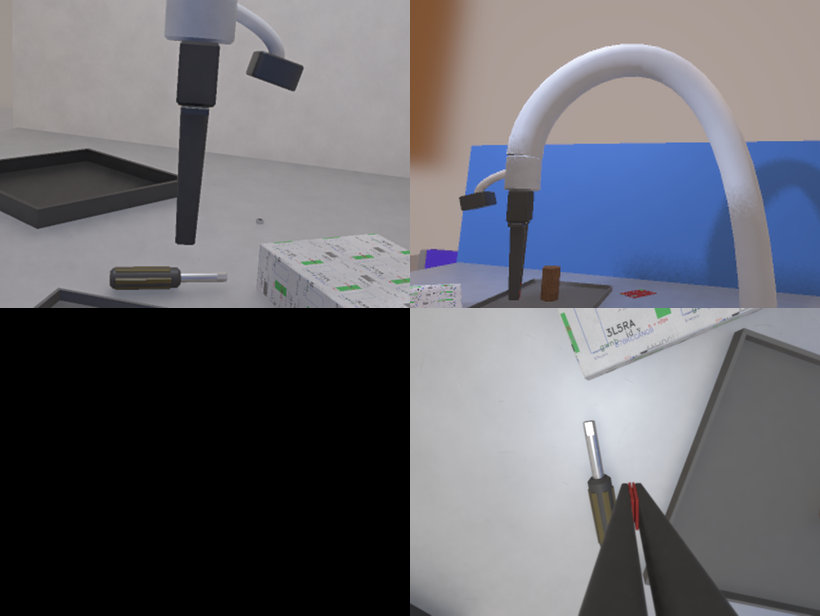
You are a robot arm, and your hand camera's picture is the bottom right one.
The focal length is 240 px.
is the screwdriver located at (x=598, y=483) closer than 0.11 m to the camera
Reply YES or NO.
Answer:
NO.
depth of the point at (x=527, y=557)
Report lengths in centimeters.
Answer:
23 cm from the camera.
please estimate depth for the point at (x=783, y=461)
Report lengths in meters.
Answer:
Roughly 0.21 m.
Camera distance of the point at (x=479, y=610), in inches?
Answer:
The camera is 10 in from the point at (x=479, y=610).
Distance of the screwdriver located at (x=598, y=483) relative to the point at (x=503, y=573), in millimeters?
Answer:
approx 136 mm
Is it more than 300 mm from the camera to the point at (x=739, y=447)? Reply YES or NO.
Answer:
NO.
